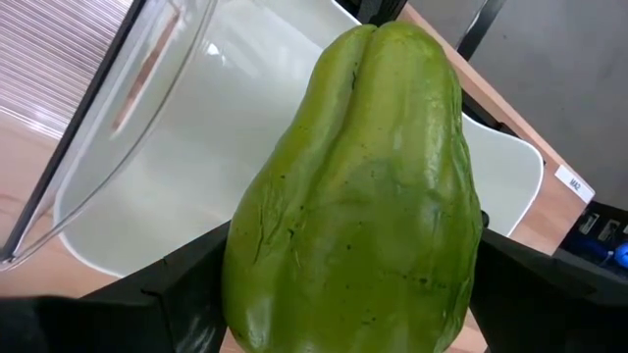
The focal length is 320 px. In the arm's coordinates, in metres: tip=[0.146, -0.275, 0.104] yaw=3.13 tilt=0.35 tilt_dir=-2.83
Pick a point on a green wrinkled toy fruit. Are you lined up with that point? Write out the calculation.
Green wrinkled toy fruit: pixel (354, 239)
Where the gripper would land: (348, 232)
Gap right in the image ≈ -0.014 m
Gap up in the image ≈ 0.015 m (measured parallel to the ground, though from here the point appears below the landing spot)
Image right, in the arm's axes = (cos(yaw), sin(yaw)) = (cos(3.13), sin(3.13)) = (-1.000, 0.012)
Image up, in the arm's axes = (-sin(yaw), cos(yaw)) = (-0.012, -1.000)
Move = gap right × image right + gap up × image up = -0.014 × (-1.000, 0.012) + 0.015 × (-0.012, -1.000) = (0.014, -0.015) m
Target = tip + move = (0.146, -0.275) + (0.014, -0.015) = (0.160, -0.290) m
Length of the move = √(0.014² + (-0.015)²) = 0.021 m
Lined up (within 0.02 m)? 0.021 ≥ 0.02, so no
